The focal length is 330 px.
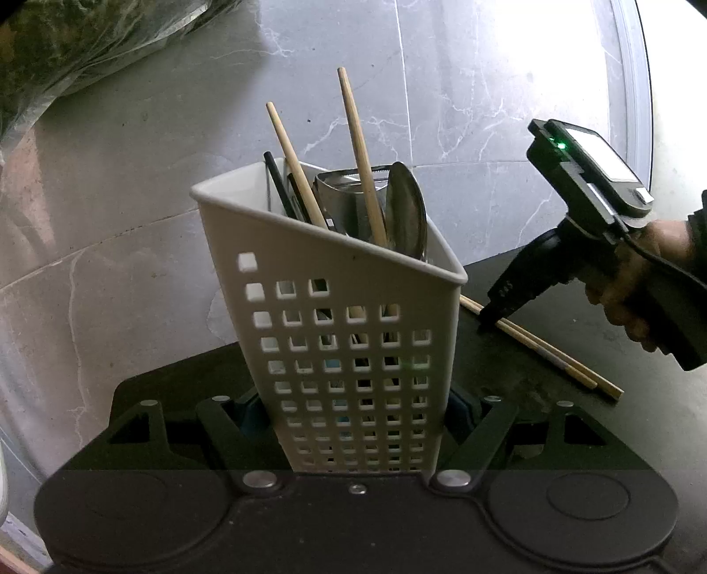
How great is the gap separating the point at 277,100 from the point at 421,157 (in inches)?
6.63

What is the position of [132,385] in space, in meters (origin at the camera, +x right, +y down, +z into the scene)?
(-0.236, 0.089, 0.272)

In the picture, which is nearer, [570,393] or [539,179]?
[570,393]

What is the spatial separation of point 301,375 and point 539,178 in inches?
19.96

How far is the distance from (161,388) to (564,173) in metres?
0.359

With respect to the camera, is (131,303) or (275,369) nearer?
(275,369)

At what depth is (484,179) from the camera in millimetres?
393

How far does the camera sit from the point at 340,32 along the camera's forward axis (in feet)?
0.798

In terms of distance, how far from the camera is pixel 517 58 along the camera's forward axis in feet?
1.116

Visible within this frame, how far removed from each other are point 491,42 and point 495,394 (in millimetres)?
429

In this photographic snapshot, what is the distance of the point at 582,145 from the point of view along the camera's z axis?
0.141 m

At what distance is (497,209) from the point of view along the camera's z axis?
0.425 meters

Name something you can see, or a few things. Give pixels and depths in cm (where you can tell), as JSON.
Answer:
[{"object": "metal spoon", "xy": [407, 212]}, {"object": "white perforated utensil holder", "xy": [345, 336], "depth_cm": 9.4}]

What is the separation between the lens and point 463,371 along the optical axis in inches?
10.34

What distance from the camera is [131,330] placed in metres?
0.265

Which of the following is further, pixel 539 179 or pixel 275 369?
pixel 539 179

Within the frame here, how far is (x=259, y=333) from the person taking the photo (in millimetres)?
95

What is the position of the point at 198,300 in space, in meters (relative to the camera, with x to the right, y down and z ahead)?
(-0.156, 0.001, 0.288)
